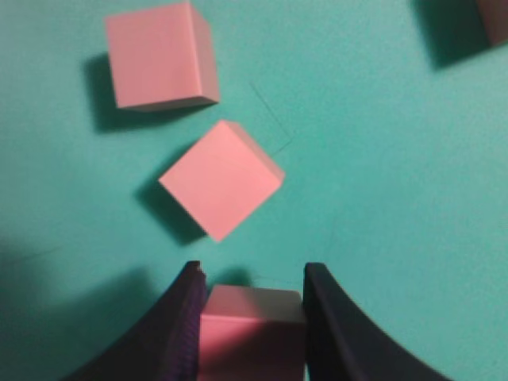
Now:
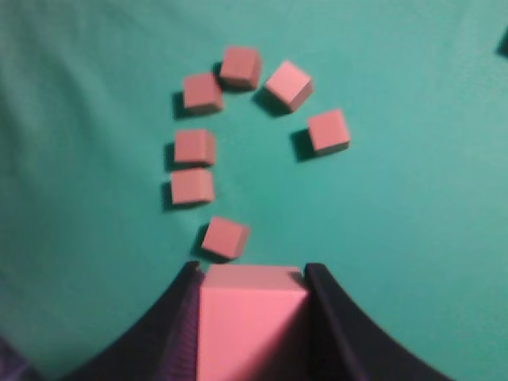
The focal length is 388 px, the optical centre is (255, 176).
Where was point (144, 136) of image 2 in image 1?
[32, 11]
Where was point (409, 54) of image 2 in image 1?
out of view
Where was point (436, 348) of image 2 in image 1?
out of view
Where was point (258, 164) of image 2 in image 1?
[346, 58]
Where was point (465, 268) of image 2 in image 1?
out of view
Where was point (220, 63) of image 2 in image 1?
out of view
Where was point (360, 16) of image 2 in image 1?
out of view
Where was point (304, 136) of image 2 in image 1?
out of view
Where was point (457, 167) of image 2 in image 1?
out of view
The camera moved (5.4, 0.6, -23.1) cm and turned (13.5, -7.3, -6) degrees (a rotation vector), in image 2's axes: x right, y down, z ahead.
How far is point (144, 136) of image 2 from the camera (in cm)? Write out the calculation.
Match in image 1: (32, 11)
Lens distortion: small
With the camera's turn undone = (32, 11) rotated by (-13.5, 7.3, 6) degrees = (118, 100)
Shift in y = 100 - 136 = -36 px
Pixels from centre = 100 - 176 = -76 px
Depth = (focal length * move down - pixels from centre * move ahead) / shift = (388 * 0.6 - (-76) * (-23.1)) / (-36) = (232.8 - 1755.6) / (-36) = -1522.8 / (-36) = 42.3 cm
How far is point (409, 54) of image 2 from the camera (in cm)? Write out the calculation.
Match in image 1: out of view, so can't triangulate
Depth ~ 36.8 cm
